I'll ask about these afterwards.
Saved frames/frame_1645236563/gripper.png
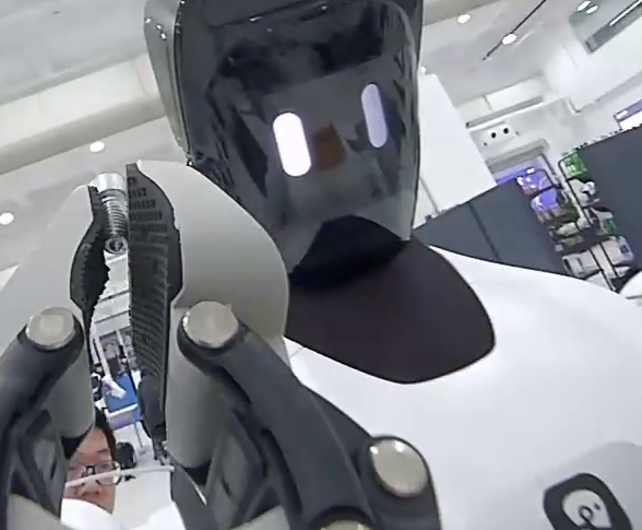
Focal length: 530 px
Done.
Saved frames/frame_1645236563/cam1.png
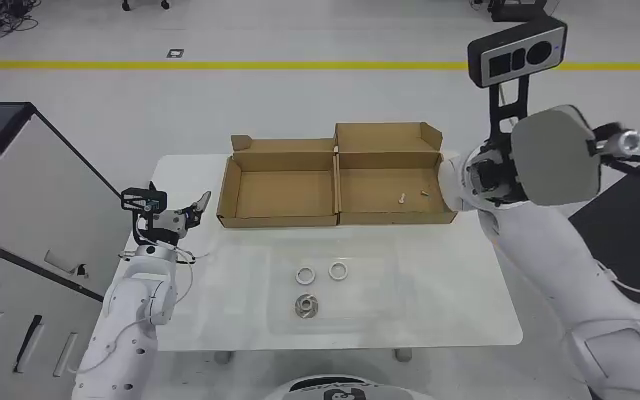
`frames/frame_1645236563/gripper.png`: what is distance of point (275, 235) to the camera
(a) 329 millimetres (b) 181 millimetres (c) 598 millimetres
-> a
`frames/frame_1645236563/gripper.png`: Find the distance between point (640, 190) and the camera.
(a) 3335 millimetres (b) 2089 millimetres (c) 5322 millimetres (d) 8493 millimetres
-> a
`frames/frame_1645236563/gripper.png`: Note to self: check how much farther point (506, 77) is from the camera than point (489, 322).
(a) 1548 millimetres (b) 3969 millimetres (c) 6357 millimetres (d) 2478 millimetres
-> c
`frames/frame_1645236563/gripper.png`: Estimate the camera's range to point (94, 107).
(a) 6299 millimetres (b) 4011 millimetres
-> b
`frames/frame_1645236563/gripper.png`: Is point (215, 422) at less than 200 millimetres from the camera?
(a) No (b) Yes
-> b
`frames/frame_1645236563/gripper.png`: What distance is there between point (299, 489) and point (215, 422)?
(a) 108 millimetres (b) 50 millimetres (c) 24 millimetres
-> c
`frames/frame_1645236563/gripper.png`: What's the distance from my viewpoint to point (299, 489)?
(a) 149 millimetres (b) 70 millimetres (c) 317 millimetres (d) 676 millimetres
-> b
